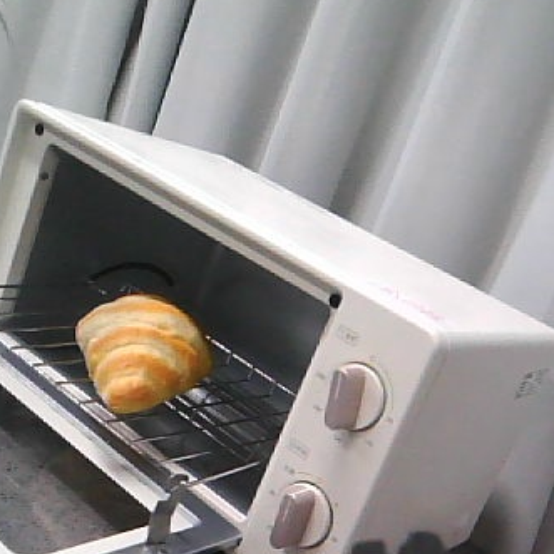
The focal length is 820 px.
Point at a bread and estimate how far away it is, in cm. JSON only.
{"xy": [146, 352], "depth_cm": 48.6}
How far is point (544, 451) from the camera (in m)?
0.679
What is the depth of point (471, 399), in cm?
48.2
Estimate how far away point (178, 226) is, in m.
0.685
